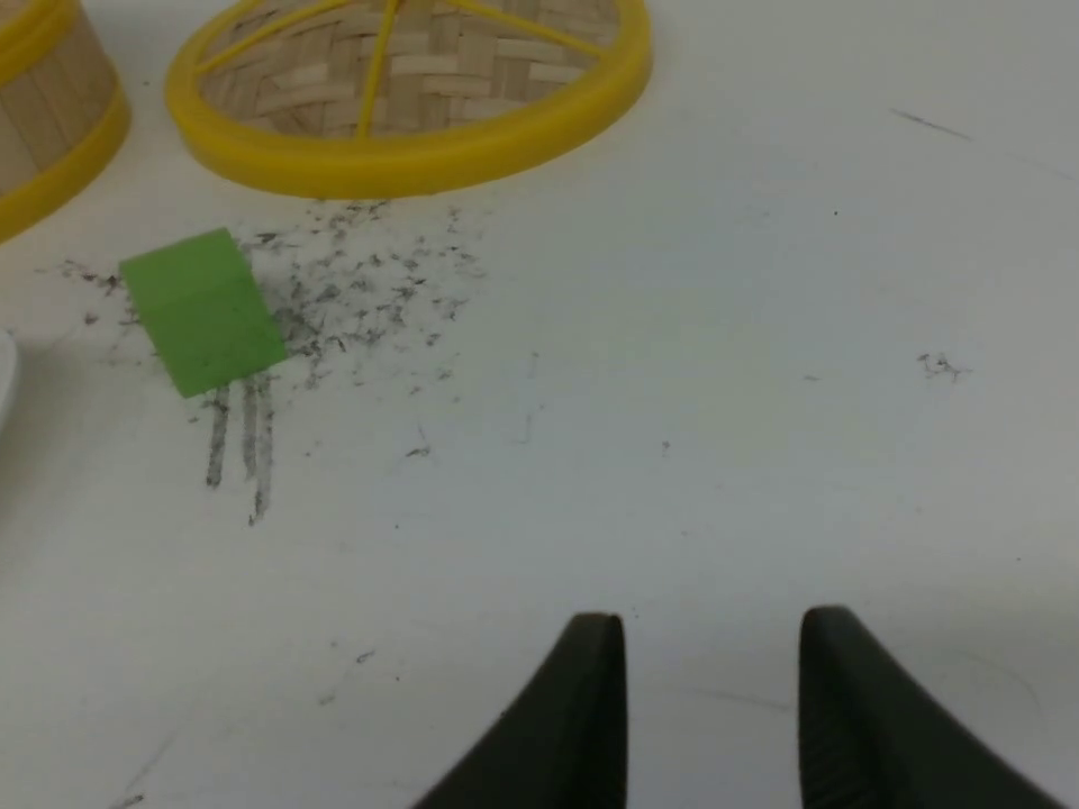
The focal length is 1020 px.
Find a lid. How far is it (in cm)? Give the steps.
Pixel: (409, 101)
Edge pixels: (164, 100), (636, 100)
Apparent size = 636 − 164 = 472 px
True size ≈ 20.3 cm
Distance = focal length × true size ÷ apparent size = 1020 × 20.3 ÷ 472 = 43.9 cm
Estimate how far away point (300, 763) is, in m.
0.232
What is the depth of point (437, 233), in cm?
38.4
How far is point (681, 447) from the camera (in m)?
0.295
